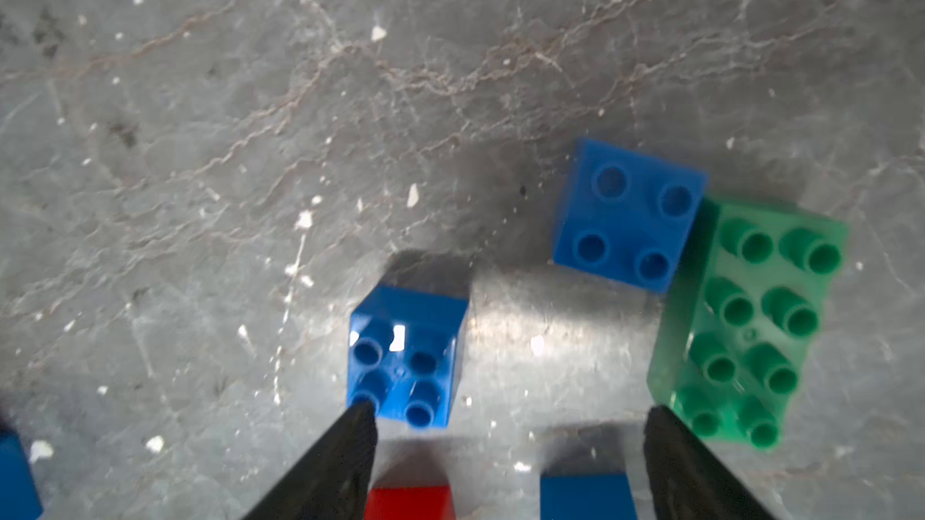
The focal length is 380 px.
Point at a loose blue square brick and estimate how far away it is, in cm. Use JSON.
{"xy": [405, 354], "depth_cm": 10.8}
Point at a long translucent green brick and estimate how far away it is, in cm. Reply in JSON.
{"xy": [748, 324], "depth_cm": 10.1}
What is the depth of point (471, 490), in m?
0.143
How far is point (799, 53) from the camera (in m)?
0.102
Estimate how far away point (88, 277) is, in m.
0.133
